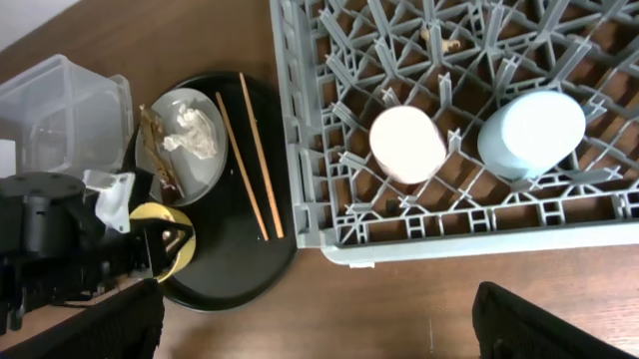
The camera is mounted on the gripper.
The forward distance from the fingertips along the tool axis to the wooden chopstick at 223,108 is 422 mm.
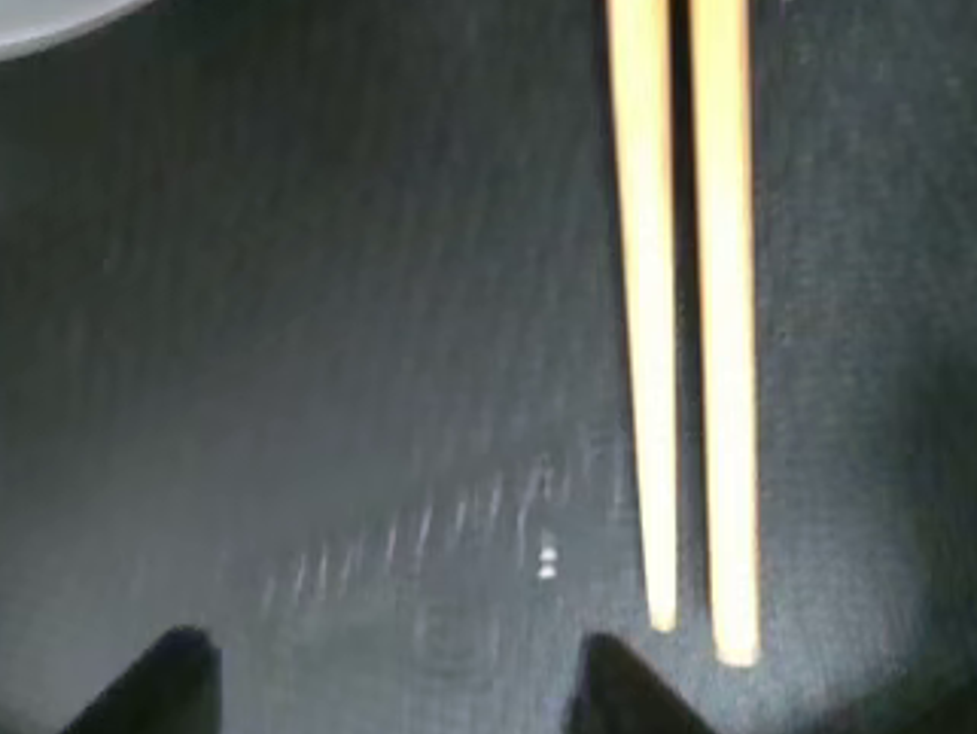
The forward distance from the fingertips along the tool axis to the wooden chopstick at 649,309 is 61 mm.
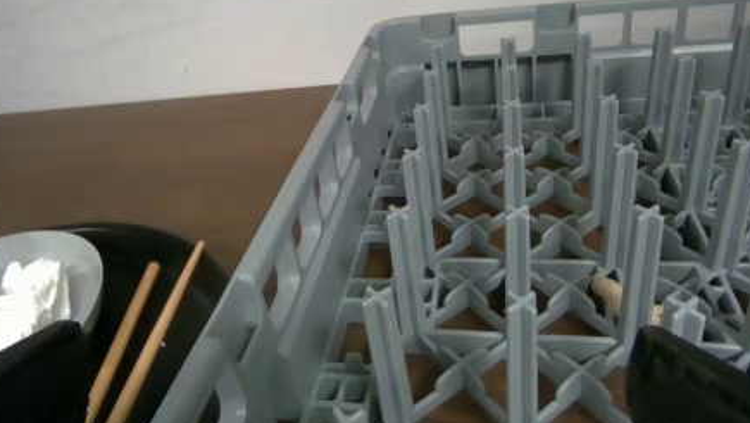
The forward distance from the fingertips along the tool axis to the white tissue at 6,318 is 180 mm.
